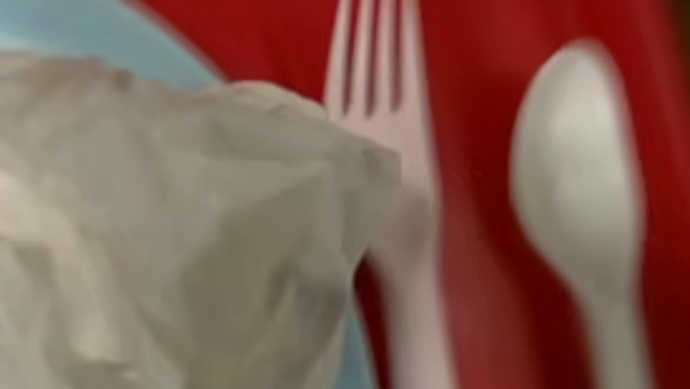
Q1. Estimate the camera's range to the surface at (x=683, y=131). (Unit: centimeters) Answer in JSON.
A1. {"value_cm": 19.8}

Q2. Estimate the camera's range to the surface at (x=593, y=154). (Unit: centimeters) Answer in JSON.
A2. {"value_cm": 19.0}

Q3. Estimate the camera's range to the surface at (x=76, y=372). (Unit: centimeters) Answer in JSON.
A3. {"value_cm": 7.6}

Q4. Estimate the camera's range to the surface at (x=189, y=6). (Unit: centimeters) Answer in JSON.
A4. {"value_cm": 16.4}

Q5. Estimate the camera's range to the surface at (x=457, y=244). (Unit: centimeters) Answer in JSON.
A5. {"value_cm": 18.1}

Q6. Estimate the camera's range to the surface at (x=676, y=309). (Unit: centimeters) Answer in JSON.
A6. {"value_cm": 19.9}

